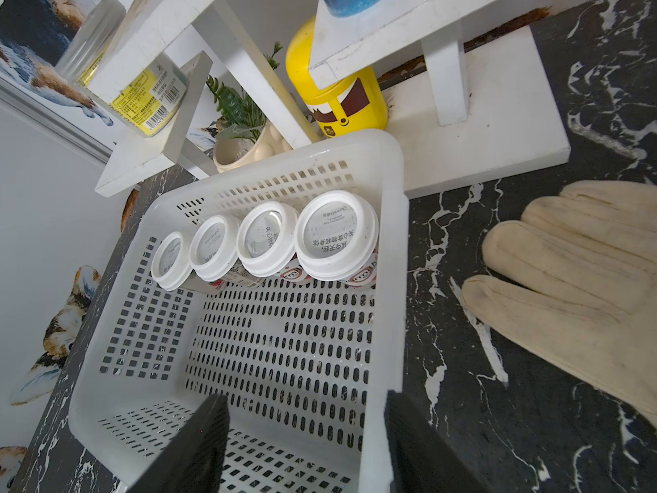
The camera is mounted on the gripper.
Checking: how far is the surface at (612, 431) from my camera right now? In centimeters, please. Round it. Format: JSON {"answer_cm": 18}
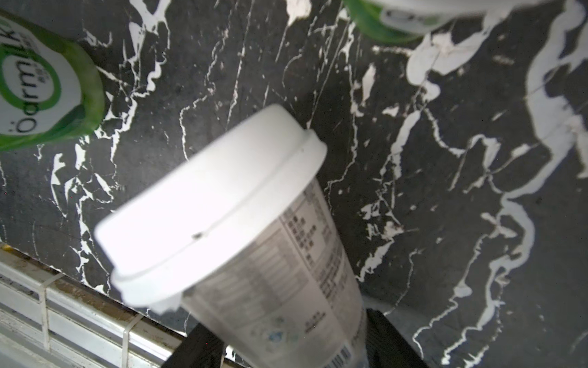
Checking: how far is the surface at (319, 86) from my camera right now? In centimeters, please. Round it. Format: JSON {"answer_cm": 10}
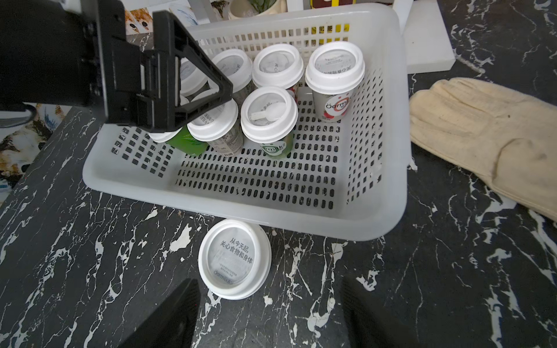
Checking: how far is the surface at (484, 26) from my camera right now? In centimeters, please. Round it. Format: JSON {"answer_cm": 31}
